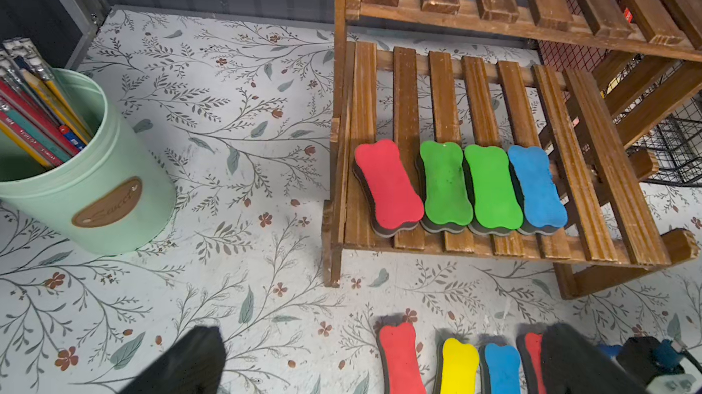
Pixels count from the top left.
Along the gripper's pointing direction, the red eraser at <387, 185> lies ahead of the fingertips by 15.8 centimetres.
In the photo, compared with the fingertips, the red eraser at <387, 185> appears higher.
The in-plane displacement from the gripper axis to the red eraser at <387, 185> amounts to 0.9 centimetres right and 5.3 centimetres down.
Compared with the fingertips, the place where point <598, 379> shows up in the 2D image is lower.
